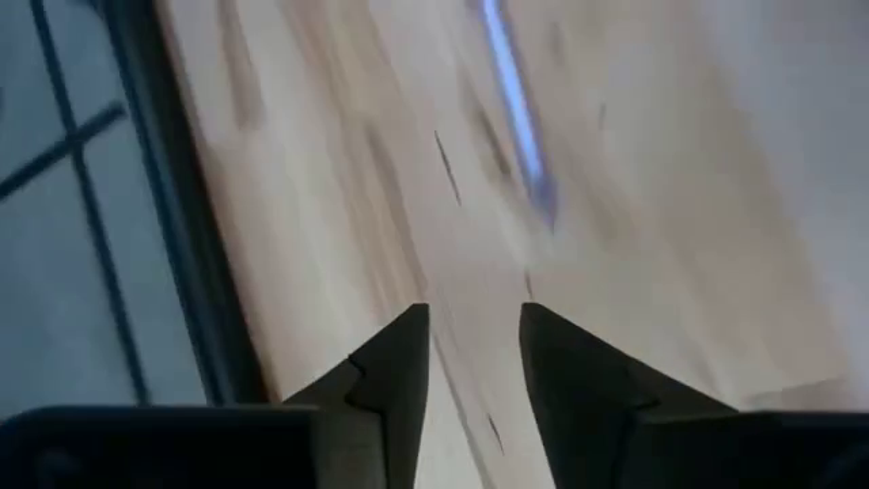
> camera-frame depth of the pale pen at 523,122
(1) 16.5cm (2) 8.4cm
1
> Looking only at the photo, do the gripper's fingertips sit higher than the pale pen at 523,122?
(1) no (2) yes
1
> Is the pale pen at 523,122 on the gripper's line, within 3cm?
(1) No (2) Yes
1
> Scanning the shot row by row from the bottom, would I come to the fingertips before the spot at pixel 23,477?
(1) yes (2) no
2
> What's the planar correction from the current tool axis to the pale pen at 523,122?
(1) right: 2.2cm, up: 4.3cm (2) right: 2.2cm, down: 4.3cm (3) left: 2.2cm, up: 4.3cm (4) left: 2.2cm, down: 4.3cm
1
